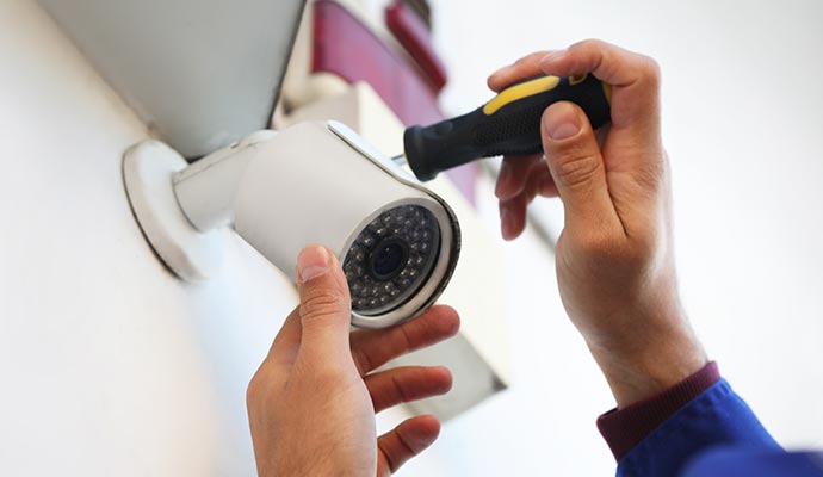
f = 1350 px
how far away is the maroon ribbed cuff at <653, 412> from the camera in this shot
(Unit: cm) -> 66.4
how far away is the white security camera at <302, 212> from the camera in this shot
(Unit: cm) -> 57.6
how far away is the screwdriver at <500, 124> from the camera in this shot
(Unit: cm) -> 60.8
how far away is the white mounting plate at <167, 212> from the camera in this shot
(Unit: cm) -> 64.6
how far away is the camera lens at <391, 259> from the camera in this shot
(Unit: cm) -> 60.4
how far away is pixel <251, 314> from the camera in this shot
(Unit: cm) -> 69.2
